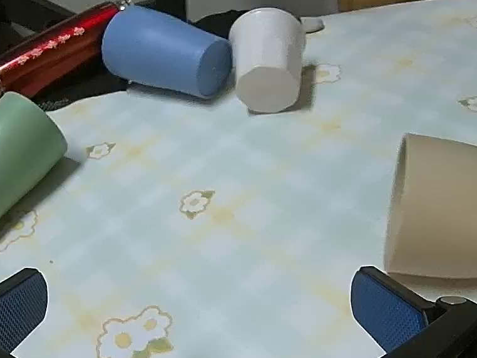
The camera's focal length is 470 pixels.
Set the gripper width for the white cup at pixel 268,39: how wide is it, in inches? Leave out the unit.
2.0
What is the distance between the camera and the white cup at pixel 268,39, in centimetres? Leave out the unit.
34.6
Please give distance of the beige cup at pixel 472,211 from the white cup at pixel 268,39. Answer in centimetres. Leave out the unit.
21.1
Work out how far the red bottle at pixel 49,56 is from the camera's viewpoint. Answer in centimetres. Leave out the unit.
43.6
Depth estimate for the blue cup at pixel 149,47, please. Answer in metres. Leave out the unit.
0.387
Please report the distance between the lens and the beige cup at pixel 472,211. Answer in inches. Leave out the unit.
7.3
